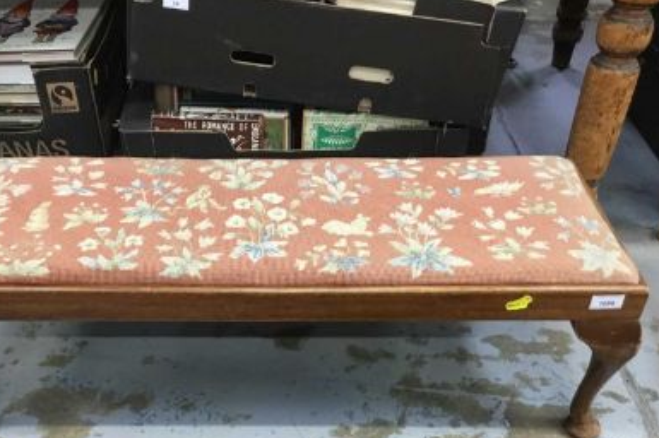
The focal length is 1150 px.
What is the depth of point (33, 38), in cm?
172.3
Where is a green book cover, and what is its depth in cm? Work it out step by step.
Pixel: (346, 129)
Endpoints: (303, 132), (427, 122)
Apparent size = √((427 - 303)² + (132 - 122)²) = 124 px
True size ≈ 18.6 cm
Depth = focal length × true size / apparent size = 1150 × 18.6 / 124 = 172.5 cm
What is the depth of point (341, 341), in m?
1.676
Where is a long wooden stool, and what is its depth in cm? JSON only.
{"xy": [276, 254], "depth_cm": 138.4}
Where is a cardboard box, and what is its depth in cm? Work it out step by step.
Pixel: (327, 52)
Endpoints: (129, 38), (505, 65)
Apparent size = √((505 - 129)² + (65 - 38)²) = 377 px
True size ≈ 54.0 cm
Depth = focal length × true size / apparent size = 1150 × 54.0 / 377 = 164.7 cm
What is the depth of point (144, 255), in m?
1.384
